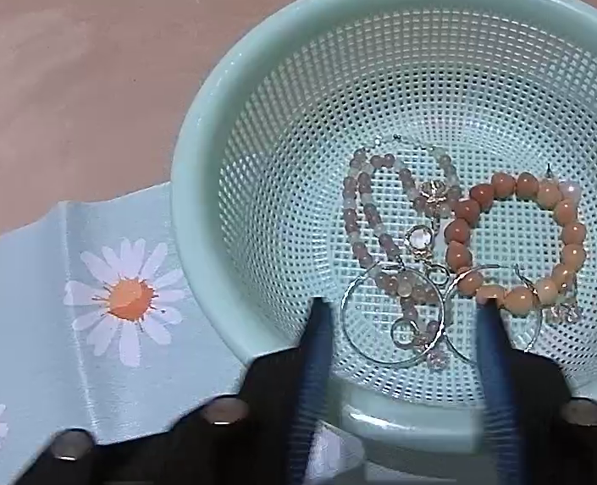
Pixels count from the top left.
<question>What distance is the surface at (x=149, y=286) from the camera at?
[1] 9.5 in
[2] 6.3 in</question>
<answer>1</answer>
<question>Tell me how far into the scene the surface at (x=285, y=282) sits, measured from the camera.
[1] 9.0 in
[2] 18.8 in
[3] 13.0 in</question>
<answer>1</answer>
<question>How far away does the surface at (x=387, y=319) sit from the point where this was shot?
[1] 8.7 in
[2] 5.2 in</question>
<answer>1</answer>
